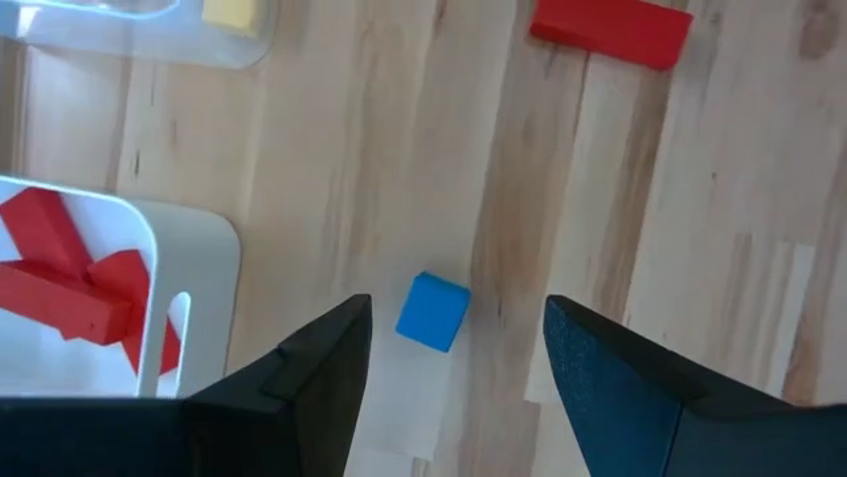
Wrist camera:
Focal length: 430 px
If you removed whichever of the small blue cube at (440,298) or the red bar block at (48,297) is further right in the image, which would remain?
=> the red bar block
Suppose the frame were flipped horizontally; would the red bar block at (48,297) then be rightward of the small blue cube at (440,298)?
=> yes
